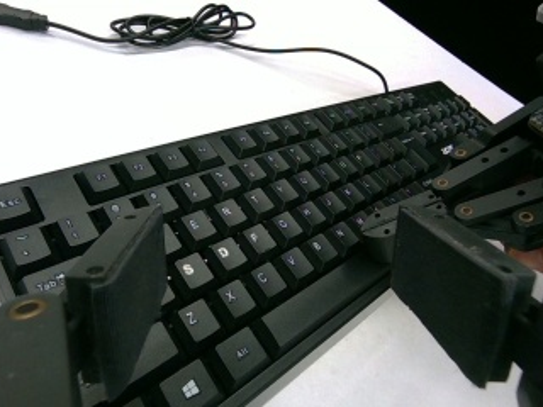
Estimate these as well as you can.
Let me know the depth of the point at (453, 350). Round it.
The depth is 0.08 meters.
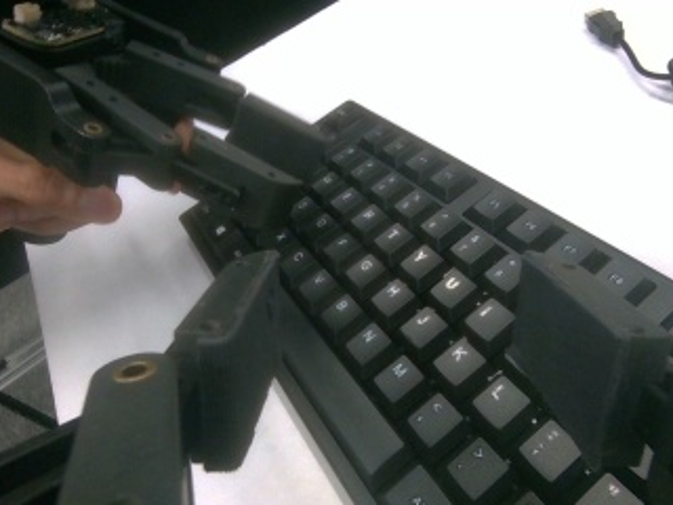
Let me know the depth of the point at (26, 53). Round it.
The depth is 0.16 meters.
